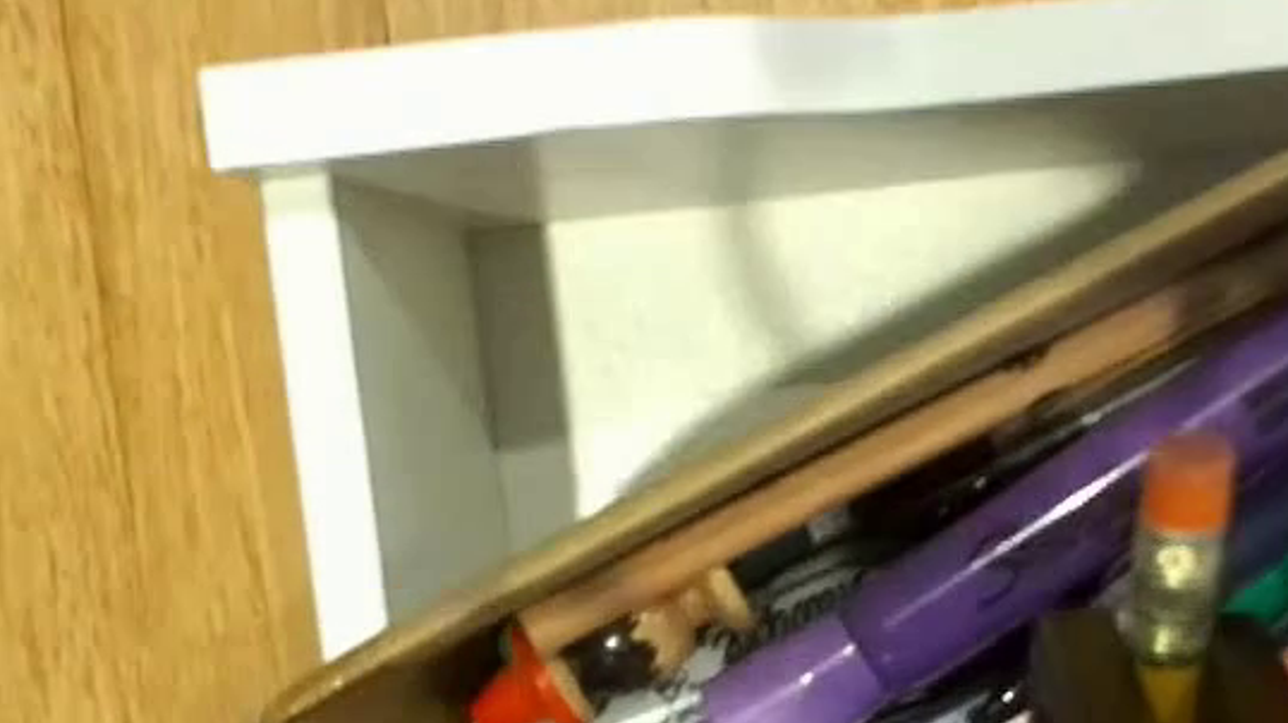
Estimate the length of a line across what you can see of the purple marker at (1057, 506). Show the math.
Real size ≈ 1.7 cm
Edges: (1033, 469), (1101, 574)
Size in the image = √((1101 − 1033)² + (574 − 469)²) = 125 px
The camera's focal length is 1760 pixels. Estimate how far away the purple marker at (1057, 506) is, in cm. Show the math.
Distance = focal length × real size / size in the image = 1760 × 1.7 / 125 = 23.9 cm
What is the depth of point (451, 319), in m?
0.397
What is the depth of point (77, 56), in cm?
75.8
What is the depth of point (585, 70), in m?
0.288
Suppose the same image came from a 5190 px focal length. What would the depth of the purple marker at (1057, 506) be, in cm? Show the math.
Distance = focal length × real size / size in the image = 5190 × 1.7 / 125 = 70.6 cm
